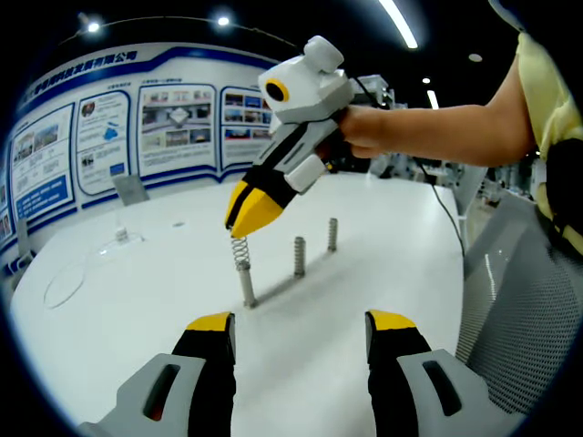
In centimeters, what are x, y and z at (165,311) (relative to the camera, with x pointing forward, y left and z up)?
(17.9, 16.1, -10.8)

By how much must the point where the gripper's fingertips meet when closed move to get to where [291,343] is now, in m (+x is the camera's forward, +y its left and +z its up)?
(0.044, 0.008, -0.057)

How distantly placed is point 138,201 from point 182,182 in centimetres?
80.3

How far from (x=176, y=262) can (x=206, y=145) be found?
2.100 m

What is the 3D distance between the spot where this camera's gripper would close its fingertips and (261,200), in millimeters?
90

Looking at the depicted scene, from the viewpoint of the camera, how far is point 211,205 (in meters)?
0.633

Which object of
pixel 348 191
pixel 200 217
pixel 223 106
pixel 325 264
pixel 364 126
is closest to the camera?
pixel 364 126

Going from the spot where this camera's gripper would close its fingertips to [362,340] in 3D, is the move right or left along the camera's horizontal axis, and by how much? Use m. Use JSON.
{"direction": "right", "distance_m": 0.062}

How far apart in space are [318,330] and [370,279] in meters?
0.118

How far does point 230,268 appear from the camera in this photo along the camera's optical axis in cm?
28.1

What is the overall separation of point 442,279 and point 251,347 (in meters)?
0.281

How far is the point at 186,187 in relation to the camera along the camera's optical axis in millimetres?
1919

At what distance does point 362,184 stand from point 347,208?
1.743 ft

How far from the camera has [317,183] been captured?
1.040 metres

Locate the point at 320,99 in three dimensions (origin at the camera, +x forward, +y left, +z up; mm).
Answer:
(133, -20, 101)

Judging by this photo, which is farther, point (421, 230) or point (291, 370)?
point (421, 230)

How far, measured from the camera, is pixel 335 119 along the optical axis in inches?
6.20

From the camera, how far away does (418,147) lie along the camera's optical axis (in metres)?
0.177

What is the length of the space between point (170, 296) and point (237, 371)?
0.146 meters

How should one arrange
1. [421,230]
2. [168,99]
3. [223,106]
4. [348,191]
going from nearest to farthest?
[421,230] < [348,191] < [168,99] < [223,106]

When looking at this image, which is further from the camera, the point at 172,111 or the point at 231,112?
the point at 231,112

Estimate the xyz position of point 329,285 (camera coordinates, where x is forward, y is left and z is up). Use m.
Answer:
(0.245, -0.044, -0.082)

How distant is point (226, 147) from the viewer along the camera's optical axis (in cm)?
212.7

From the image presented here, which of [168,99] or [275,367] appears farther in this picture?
[168,99]

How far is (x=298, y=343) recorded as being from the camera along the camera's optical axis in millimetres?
160

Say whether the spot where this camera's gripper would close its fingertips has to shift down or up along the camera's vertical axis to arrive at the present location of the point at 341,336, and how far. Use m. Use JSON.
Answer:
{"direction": "down", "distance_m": 0.054}

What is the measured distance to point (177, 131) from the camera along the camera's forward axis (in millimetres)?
1634
